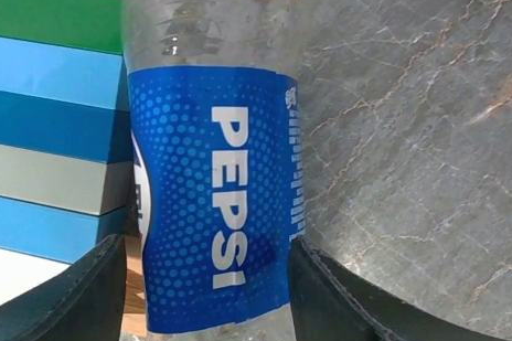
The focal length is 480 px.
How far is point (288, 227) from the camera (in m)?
0.157
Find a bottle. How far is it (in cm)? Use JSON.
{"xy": [215, 285], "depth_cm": 14.1}
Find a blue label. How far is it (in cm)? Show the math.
Position in the image: (215, 114)
Endpoints: (212, 67), (228, 323)
Apparent size = √((228 - 212)² + (323 - 67)²) = 256 px
Real size ≈ 7.6 cm
Depth = focal length · real size / apparent size = 480 · 7.6 / 256 = 14.2 cm
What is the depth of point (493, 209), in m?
0.184
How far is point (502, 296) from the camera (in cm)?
18.7
